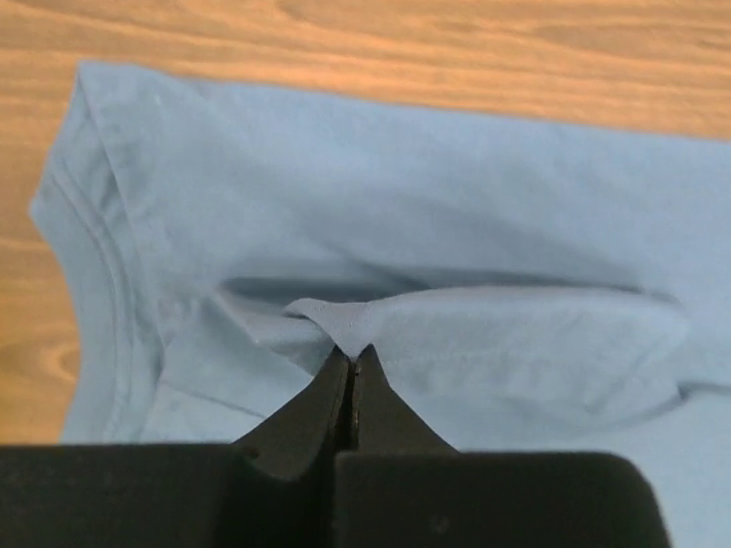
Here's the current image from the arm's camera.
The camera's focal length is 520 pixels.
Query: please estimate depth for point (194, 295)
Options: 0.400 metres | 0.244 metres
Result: 0.244 metres
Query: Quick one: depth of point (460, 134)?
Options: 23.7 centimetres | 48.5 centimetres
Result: 23.7 centimetres
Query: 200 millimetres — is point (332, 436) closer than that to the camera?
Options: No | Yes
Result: Yes
